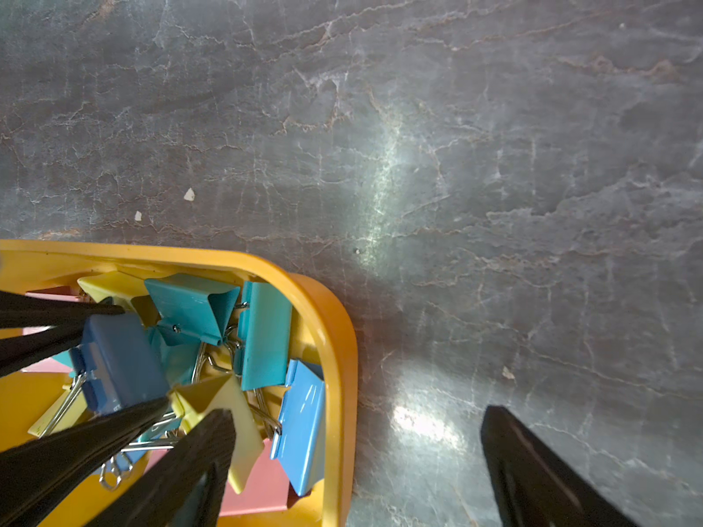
- How far is pixel (333, 169) from where the picture was taken?
[A] 0.542 m
[B] 0.954 m
[C] 0.308 m
[D] 0.175 m
- [D] 0.175 m
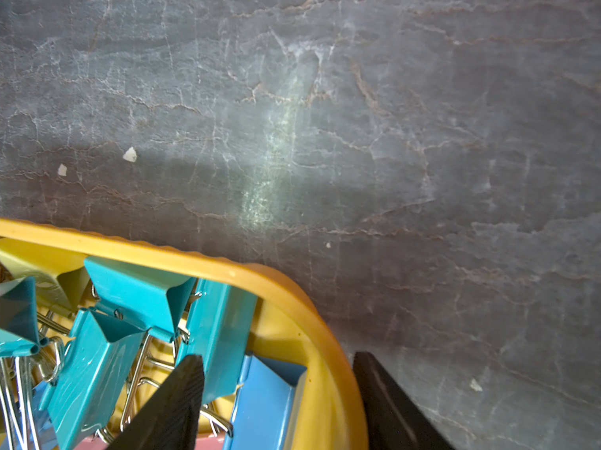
- How far is pixel (439, 436) from where the picture was taken?
[A] 0.128 m
[B] 0.066 m
[C] 0.246 m
[D] 0.034 m
- [B] 0.066 m
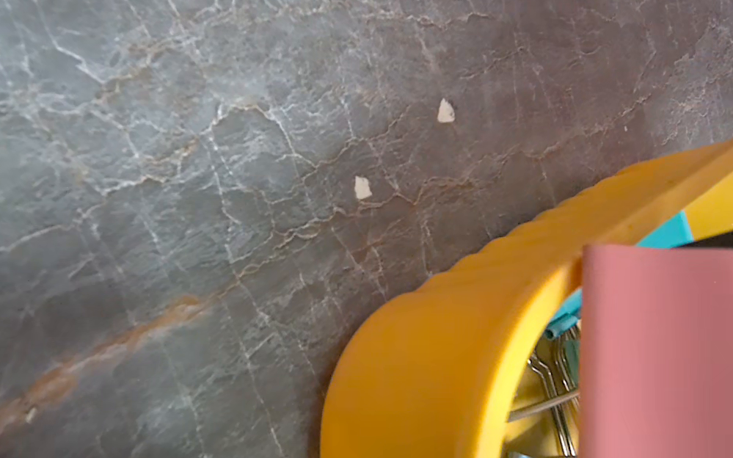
- How far is pixel (144, 12) from where the picture was taken?
[A] 0.069 m
[B] 0.119 m
[C] 0.040 m
[D] 0.023 m
- [B] 0.119 m
